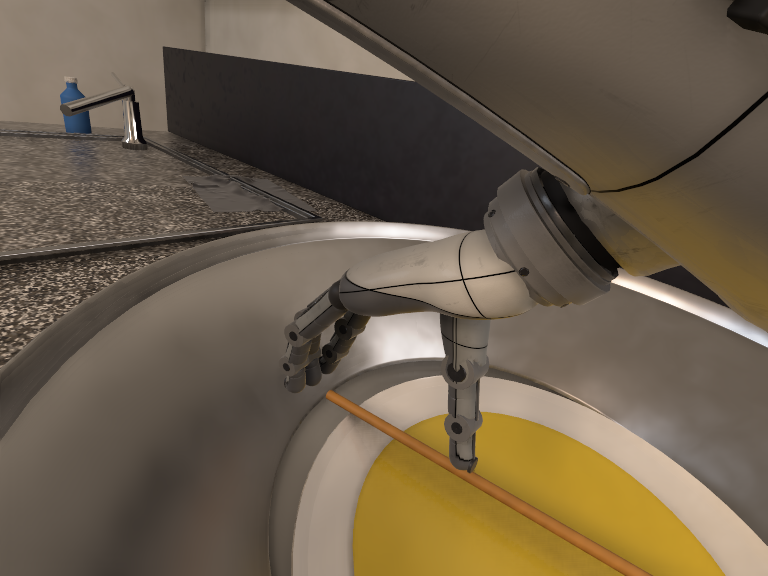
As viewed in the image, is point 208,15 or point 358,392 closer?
point 358,392

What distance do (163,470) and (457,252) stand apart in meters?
0.252

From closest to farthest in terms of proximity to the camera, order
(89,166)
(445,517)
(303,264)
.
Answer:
1. (445,517)
2. (303,264)
3. (89,166)

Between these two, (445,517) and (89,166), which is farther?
(89,166)

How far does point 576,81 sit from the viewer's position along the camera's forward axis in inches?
2.29

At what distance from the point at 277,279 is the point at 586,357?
459 mm

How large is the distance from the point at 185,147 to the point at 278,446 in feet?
6.047

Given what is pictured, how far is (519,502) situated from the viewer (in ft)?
1.042

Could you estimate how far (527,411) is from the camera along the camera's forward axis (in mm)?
462

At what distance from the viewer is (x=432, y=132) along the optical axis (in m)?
1.078

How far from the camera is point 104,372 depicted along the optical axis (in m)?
0.287

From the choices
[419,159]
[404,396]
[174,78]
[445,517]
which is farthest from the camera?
[174,78]

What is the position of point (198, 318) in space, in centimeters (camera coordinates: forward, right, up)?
(39.0, -18.5, -3.1)

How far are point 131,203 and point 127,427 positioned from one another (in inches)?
36.84

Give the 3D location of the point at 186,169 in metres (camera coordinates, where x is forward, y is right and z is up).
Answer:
(1.444, -0.731, 0.438)

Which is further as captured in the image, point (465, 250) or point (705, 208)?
point (465, 250)

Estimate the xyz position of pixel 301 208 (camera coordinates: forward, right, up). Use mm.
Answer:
(1158, -245, 236)

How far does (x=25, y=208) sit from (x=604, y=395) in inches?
47.15

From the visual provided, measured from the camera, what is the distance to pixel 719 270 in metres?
0.076

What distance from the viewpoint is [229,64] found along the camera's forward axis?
1.636 metres

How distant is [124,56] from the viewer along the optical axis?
234.6cm

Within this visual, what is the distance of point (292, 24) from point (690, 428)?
2377 millimetres

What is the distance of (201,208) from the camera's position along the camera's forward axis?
1.072 m
